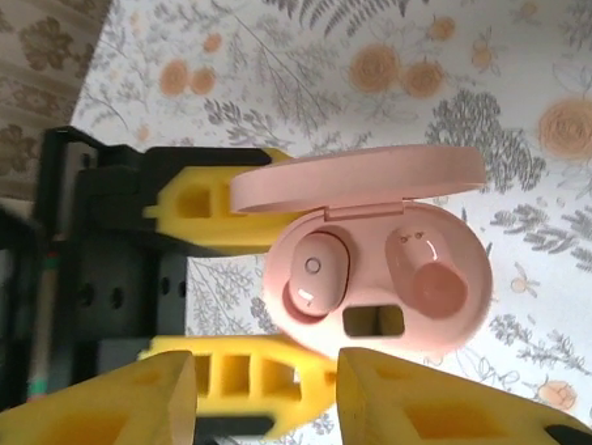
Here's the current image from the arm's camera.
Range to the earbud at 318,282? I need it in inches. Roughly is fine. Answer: 5 inches
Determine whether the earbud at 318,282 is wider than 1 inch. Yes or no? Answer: No
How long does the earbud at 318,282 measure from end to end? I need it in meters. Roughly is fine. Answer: 0.02 meters
